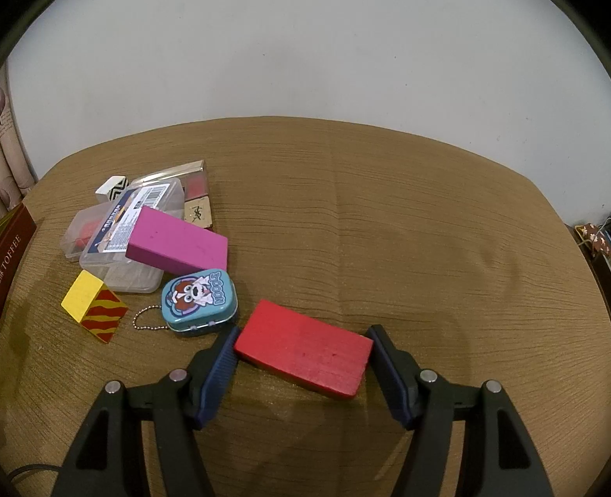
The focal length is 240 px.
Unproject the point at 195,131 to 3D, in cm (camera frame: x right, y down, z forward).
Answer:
(-17.0, -18.5, 31.8)

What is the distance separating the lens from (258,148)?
264mm

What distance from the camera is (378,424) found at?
0.09 meters

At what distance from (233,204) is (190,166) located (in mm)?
65

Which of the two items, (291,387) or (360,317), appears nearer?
(291,387)

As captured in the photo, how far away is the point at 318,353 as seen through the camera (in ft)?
0.31

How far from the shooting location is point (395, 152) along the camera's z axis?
276mm

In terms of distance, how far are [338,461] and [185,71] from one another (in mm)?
510

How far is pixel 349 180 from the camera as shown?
0.22 m

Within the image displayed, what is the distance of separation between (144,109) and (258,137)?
0.30m

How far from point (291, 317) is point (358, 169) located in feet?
0.60

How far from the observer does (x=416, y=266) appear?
152 mm

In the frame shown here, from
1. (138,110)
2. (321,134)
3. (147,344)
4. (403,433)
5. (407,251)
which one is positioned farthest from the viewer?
(138,110)

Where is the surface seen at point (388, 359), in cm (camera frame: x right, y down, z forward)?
(3.2, 4.2, 8.2)

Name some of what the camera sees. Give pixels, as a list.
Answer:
- clear cases (123, 228)

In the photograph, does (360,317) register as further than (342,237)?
No

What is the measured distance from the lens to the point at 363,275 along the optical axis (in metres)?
0.14

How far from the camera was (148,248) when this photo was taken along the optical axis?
0.346 ft
